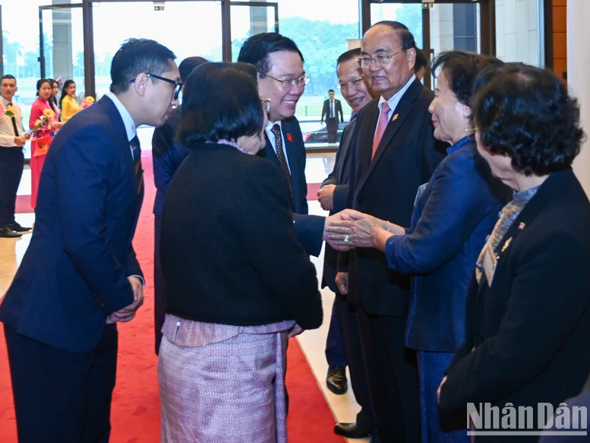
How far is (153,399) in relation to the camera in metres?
3.61

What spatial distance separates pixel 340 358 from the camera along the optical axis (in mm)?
3768

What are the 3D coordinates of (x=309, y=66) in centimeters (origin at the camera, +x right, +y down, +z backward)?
(37, -396, -1788)

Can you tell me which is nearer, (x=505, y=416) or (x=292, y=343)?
(x=505, y=416)

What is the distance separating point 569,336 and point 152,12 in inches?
586

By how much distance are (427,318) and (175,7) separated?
1449cm

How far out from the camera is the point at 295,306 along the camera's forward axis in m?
1.88

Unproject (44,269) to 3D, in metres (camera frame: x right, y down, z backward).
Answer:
(-0.72, 0.14, -2.00)

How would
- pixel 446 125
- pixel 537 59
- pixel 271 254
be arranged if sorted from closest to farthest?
pixel 271 254 < pixel 446 125 < pixel 537 59

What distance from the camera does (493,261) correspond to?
1554 millimetres

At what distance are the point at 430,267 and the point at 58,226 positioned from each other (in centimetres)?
108

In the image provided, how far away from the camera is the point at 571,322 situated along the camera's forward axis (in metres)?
1.37

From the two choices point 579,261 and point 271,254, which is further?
point 271,254

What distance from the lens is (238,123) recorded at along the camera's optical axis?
1828 mm

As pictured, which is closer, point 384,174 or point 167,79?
point 167,79

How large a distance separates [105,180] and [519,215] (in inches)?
44.5

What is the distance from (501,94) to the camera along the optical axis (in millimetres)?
1459

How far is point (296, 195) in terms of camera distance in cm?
306

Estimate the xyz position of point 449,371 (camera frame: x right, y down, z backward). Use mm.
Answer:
(353, 343, -1603)

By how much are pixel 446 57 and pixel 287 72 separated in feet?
2.97

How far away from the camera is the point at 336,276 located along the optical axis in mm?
3315

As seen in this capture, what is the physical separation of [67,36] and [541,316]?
15.2 m

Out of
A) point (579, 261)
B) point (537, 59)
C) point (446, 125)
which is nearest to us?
point (579, 261)
